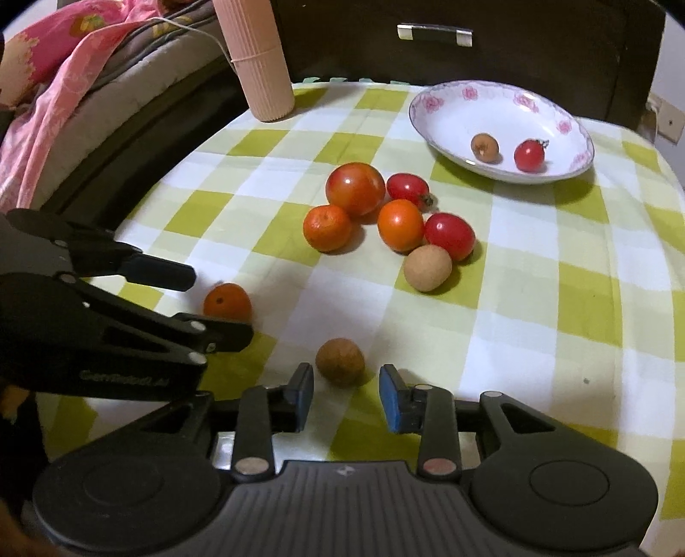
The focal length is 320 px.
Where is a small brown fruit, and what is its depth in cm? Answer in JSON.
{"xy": [338, 358], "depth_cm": 16.3}
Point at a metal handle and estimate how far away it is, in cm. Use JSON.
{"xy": [407, 31], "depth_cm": 27.4}
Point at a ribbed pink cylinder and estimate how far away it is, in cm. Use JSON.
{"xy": [267, 70], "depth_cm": 28.0}
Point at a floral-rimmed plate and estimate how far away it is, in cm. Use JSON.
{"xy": [450, 113], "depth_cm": 28.4}
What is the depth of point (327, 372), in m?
0.164
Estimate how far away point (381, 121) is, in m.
0.309
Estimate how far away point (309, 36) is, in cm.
33.9
